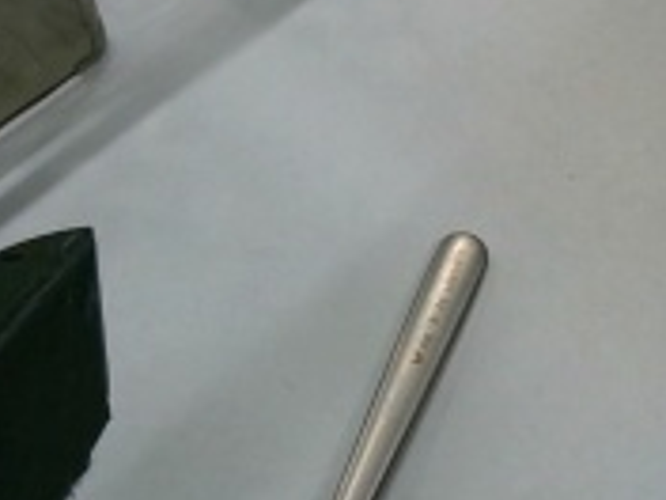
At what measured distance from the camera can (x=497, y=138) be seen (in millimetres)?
225

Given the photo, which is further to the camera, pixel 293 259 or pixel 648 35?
pixel 648 35

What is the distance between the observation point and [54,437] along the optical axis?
0.083 metres

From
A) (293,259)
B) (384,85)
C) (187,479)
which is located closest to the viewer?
(187,479)

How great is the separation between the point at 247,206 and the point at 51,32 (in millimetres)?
67

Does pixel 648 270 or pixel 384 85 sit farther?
pixel 384 85

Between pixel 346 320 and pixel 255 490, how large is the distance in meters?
0.045

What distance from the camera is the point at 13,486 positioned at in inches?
2.99

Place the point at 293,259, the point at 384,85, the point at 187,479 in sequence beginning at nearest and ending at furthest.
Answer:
the point at 187,479 → the point at 293,259 → the point at 384,85

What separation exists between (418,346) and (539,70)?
9.4cm

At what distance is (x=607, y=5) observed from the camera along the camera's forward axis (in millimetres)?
246

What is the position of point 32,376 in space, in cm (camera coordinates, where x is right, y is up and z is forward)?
(-2.8, -1.2, 7.9)

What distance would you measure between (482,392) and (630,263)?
0.053 metres

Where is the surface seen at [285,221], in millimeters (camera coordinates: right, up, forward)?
(-12, 8, 212)

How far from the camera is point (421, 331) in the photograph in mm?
197

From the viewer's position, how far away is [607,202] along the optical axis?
217 millimetres

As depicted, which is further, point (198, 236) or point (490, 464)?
point (198, 236)

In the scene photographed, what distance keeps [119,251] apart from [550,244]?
110 mm

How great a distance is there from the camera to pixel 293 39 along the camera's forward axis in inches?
9.35

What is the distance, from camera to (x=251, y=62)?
0.234 metres

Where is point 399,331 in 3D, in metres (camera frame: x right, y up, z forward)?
(0.016, -0.020, 0.201)

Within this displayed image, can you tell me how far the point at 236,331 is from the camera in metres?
0.200

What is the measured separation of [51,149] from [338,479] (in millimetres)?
114
